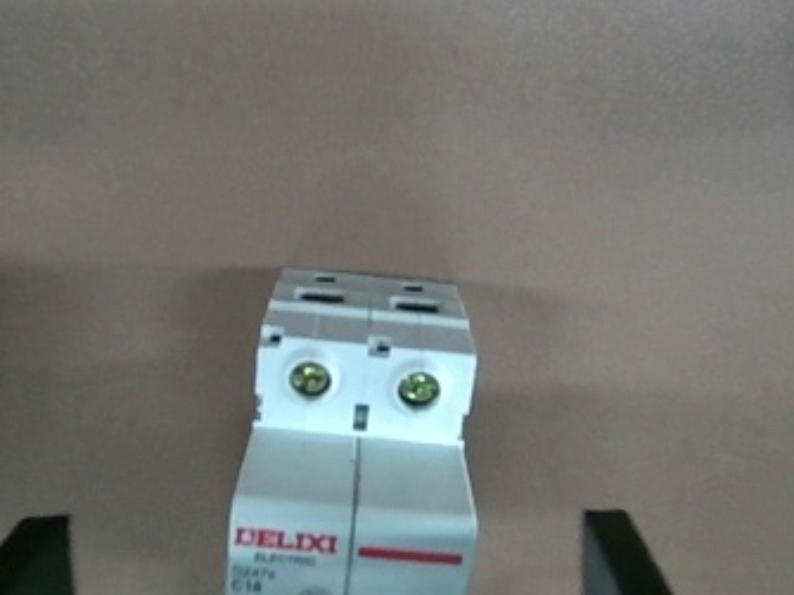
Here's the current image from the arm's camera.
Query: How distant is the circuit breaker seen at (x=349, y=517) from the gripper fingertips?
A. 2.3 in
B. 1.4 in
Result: B
